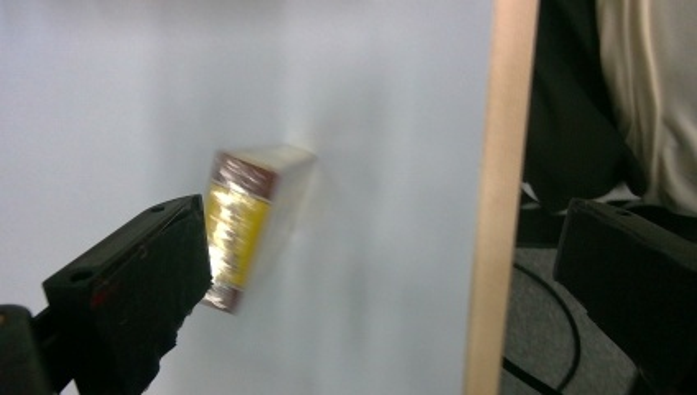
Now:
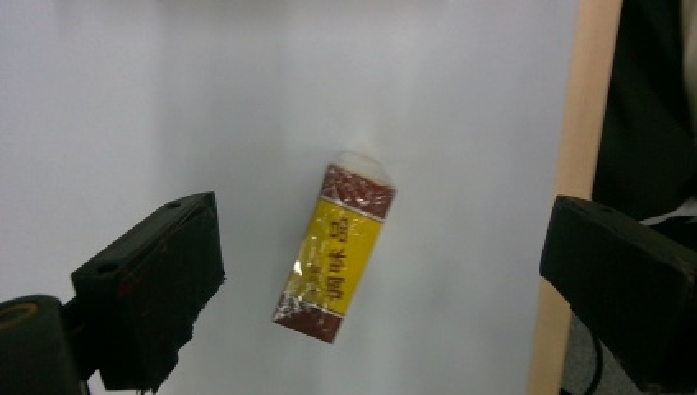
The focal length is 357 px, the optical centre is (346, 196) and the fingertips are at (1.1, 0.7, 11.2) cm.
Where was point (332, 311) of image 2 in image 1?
[233, 285]
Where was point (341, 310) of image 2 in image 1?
[238, 283]
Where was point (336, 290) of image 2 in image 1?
[234, 266]
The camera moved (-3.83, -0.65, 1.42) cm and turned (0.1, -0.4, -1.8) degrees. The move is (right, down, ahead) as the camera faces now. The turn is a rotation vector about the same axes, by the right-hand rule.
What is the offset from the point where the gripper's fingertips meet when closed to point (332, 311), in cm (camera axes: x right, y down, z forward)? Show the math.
Match in image 1: (233, 285)
Lens distortion: small
With the camera's turn undone = (233, 285) rotated by (-0.1, 0.4, 1.8) degrees = (233, 282)
Parallax in x = 233 - 332 = -99 px
Pixels from centre = 233 - 346 = -113 px
Depth = (focal length * move right - pixels from centre * move ahead) / parallax = (357 * (-3.83) - (-113) * 1.42) / (-99) = (-1367.31 - (-160.46)) / (-99) = -1206.85 / (-99) = 12.2 cm
Right of the camera = (x - centre x) * depth / focal length = (332 - 346) * 12.2 / 357 = -0.5 cm
Down from the camera = (y - centre y) * depth / focal length = (311 - 196) * 12.2 / 357 = 3.9 cm
Offset = (right, down, depth) - fingertips = (-0.5, 3.9, 12.2) - (1.1, 0.7, 11.2) = (-1.6, 3.2, 1.0) cm
Between the fingers? no
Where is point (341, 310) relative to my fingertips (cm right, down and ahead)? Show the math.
Match in image 1: (238, 283)
Lens distortion: small
With the camera's turn undone = (238, 283) rotated by (-0.1, 0.4, 1.8) degrees = (238, 280)
Parallax in x = 238 - 341 = -103 px
Pixels from centre = 238 - 346 = -108 px
Depth = (focal length * move right - pixels from centre * move ahead) / parallax = (357 * (-3.83) - (-108) * 1.42) / (-103) = (-1367.31 - (-153.36)) / (-103) = -1213.95 / (-103) = 11.8 cm
Right of the camera = (x - centre x) * depth / focal length = (341 - 346) * 11.8 / 357 = -0.2 cm
Down from the camera = (y - centre y) * depth / focal length = (310 - 196) * 11.8 / 357 = 3.8 cm
Offset = (right, down, depth) - fingertips = (-0.2, 3.8, 11.8) - (1.1, 0.7, 11.2) = (-1.3, 3.1, 0.6) cm
Between the fingers? no
